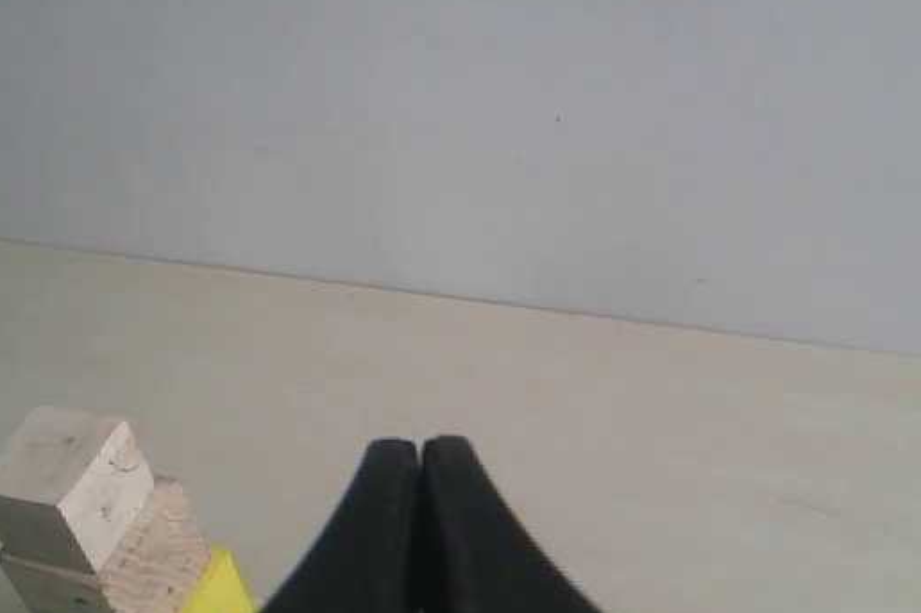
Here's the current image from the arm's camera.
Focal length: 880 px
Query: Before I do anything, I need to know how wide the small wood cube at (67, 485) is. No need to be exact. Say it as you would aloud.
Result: five centimetres
